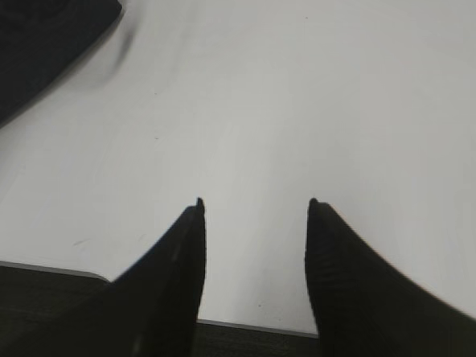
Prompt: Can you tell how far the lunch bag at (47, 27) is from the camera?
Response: 398 mm.

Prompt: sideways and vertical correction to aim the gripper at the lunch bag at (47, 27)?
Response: Left 201 mm / up 19 mm.

